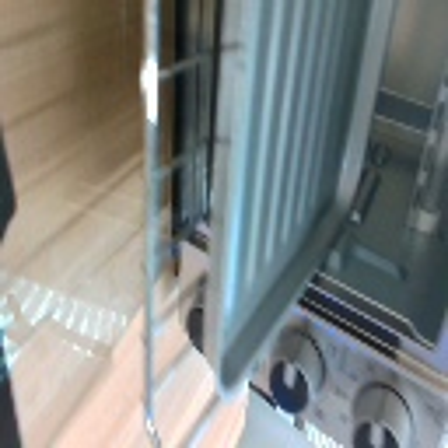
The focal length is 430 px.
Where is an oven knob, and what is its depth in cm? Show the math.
Pixel: (295, 376)
Endpoints: (271, 371), (323, 371)
Apparent span = 323 - 271 = 52 px
Actual span ≈ 3.5 cm
Depth = focal length · actual span / apparent span = 430 · 3.5 / 52 = 28.9 cm
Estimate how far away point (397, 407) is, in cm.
27.1
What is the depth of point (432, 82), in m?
0.435
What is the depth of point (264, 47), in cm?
17.3
